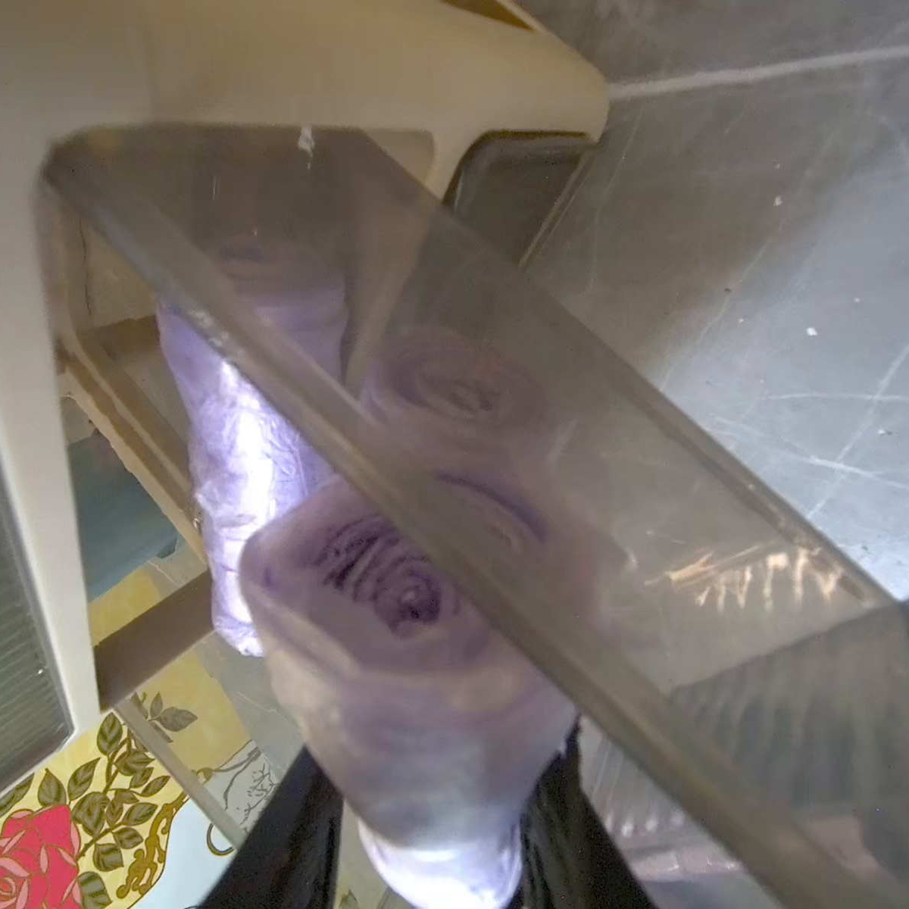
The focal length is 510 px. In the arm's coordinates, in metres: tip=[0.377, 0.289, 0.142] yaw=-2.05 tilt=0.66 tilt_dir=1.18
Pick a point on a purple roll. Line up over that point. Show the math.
Purple roll: pixel (254, 462)
Spot straight below the gripper: (646, 451)
Error right in the picture ≈ -0.053 m
Error up in the picture ≈ 0.035 m (measured in the arm's xy plane; from this camera angle, the point appears below the landing spot)
Picture right, in the arm's axes = (cos(yaw), sin(yaw)) = (cos(-2.05), sin(-2.05)) = (-0.461, -0.887)
Picture up, in the arm's axes = (-sin(yaw), cos(yaw)) = (0.887, -0.461)
Move = error right × picture right + error up × picture up = -0.053 × (-0.461, -0.887) + 0.035 × (0.887, -0.461) = (0.055, 0.031) m
Goal = tip + move = (0.377, 0.289) + (0.055, 0.031) = (0.432, 0.320) m
Distance to move = √(0.055² + 0.031²) = 0.063 m
Lined up before the move (within 0.02 m)? 0.063 ≥ 0.02, so no
